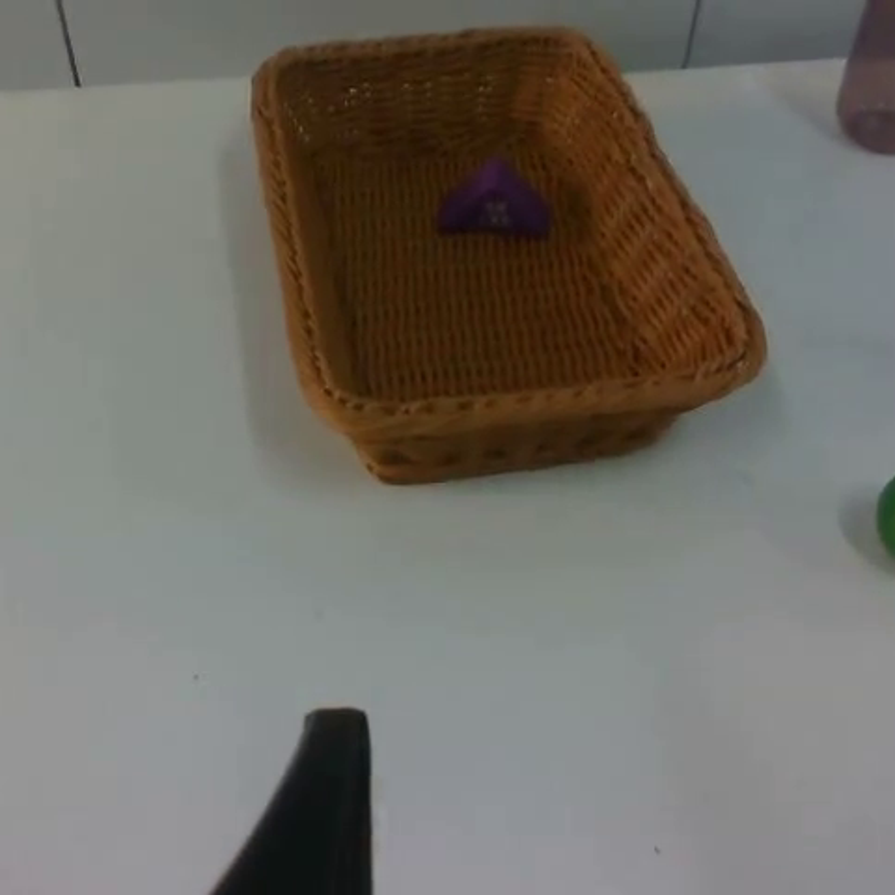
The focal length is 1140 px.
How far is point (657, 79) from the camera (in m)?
0.763
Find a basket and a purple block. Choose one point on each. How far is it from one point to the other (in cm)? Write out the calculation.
Basket: at (485, 353), depth ≈ 57.9 cm
Purple block: at (495, 200), depth ≈ 62.4 cm
Offset across the image ≈ 8.8 cm
Depth offset = 62.4 − 57.9 = 4.5 cm
Straight-line distance = √(offset across the image² + depth offset²) = √(8.8² + 4.5²) = 9.9 cm
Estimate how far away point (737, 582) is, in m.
0.491
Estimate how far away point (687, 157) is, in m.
0.701
